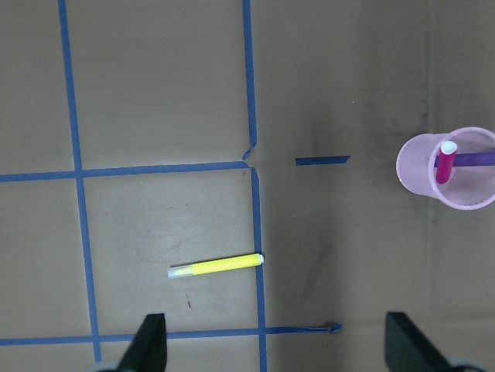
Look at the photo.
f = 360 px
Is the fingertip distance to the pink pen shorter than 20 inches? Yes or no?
Yes
